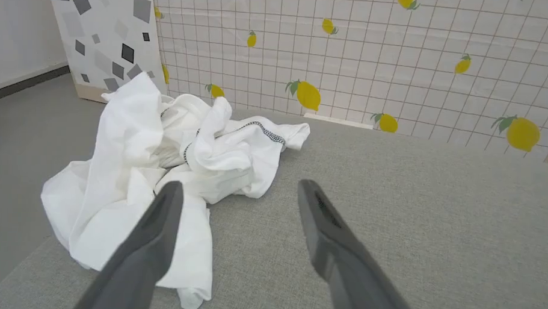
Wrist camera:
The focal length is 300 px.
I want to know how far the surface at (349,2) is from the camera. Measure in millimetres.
856
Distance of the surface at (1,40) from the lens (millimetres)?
1278
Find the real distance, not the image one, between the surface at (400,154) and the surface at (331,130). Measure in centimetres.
10.4
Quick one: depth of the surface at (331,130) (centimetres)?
47.3
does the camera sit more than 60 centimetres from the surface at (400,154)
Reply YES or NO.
NO
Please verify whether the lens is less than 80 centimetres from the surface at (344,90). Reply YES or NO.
NO
